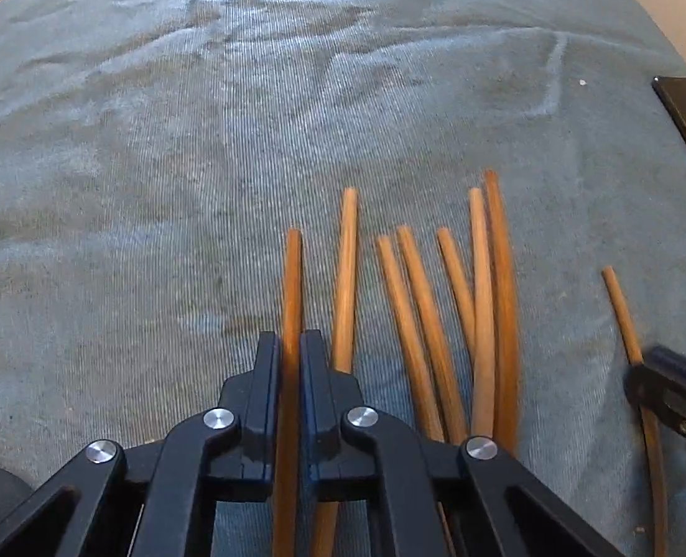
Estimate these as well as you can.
(1) Please report the distance between the lens and the spot at pixel x=130, y=47. Report lengths in centimeters. Number only.
Solution: 16.7
(2) For this image, determine the depth of the spot at pixel x=194, y=264. Report lengths in centimeters. Number only.
Solution: 13.6
(3) How far back from the spot at pixel x=64, y=294 is the spot at pixel x=213, y=83 along the optical axis? Report lengths in centimeters. Number only.
Solution: 3.1
(4) how far between the spot at pixel x=453, y=317 and the spot at pixel x=213, y=83
Report lengths in centimeters. Number only.
Solution: 15.1
(5) Report the point-to-point distance between the spot at pixel x=131, y=188 and the spot at pixel x=194, y=264. Report lengths in centimeters. Number only.
Solution: 4.9
